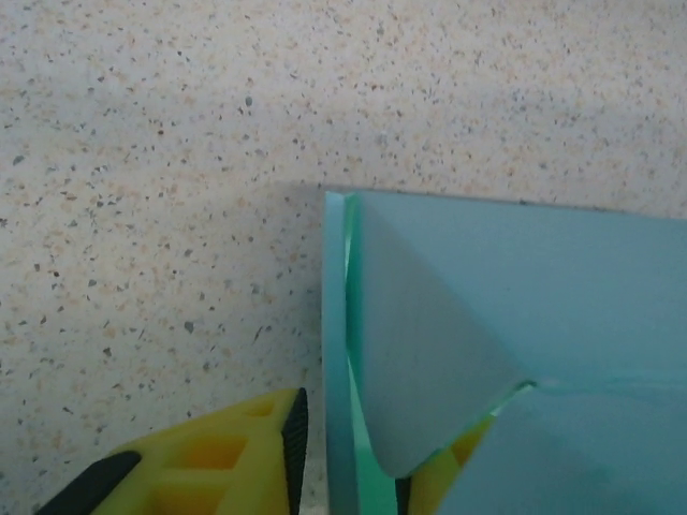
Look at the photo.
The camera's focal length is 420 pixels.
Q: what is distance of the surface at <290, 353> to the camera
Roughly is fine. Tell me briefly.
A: It's 15 centimetres away.
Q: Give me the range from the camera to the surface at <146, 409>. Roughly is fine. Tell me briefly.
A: 14 centimetres or so.
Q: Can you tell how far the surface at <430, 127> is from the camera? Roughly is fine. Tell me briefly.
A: That's 20 centimetres.
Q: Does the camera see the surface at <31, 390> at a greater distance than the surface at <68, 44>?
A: No
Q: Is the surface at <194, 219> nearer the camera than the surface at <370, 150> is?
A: Yes
